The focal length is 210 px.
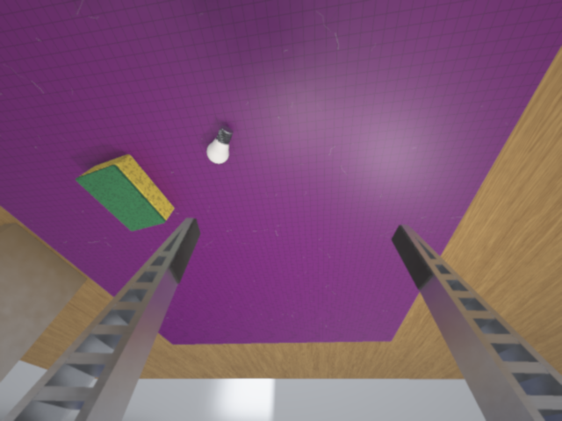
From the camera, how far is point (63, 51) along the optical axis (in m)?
0.22

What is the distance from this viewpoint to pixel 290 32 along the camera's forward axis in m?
0.21

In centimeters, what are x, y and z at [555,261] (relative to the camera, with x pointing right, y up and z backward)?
(194.1, -36.3, -146.1)

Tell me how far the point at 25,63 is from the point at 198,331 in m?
0.73

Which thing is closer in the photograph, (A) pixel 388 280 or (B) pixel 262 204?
(B) pixel 262 204

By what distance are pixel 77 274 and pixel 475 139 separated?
246.0 cm

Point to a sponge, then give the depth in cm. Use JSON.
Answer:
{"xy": [126, 193], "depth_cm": 29.0}

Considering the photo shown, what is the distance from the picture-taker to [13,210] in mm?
368

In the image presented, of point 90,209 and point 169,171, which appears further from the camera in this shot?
point 90,209

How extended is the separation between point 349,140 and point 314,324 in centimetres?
57.1

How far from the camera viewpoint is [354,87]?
0.23 m

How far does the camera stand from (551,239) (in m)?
1.32

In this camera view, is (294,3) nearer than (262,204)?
Yes

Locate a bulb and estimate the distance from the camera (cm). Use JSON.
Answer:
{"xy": [220, 146], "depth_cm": 25.8}

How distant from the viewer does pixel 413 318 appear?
2.08m

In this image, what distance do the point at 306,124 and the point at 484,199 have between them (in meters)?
1.40

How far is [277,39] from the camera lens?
20.9cm

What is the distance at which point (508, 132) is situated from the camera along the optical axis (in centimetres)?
26.1

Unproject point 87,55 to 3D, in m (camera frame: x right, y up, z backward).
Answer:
(-0.208, 0.167, -0.222)
